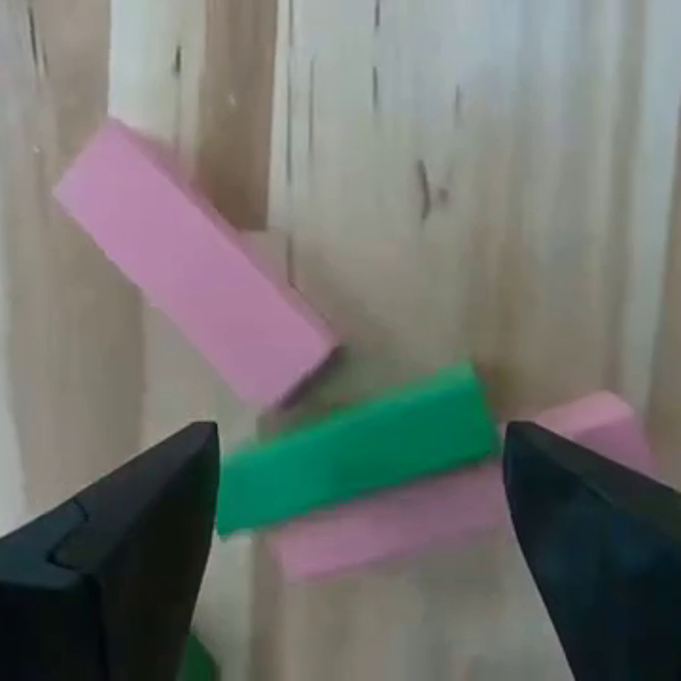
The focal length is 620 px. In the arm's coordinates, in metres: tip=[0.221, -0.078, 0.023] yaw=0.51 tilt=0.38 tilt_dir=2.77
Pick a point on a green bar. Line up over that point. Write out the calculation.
Green bar: pixel (356, 447)
Going straight down, the gripper lands at: (374, 445)
Gap right in the picture ≈ -0.004 m
Gap up in the picture ≈ 0.000 m
Picture right, in the arm's axes = (cos(yaw), sin(yaw)) = (cos(0.51), sin(0.51)) = (0.873, 0.488)
Picture up, in the arm's axes = (-sin(yaw), cos(yaw)) = (-0.488, 0.873)
Move = gap right × picture right + gap up × picture up = -0.004 × (0.873, 0.488) + 0.000 × (-0.488, 0.873) = (-0.003, -0.002) m
Target = tip + move = (0.221, -0.078) + (-0.003, -0.002) = (0.218, -0.080) m
Distance to move = √((-0.003)² + (-0.002)²) = 0.004 m
Lined up before moving (within 0.02 m)? 0.004 < 0.02, so yes
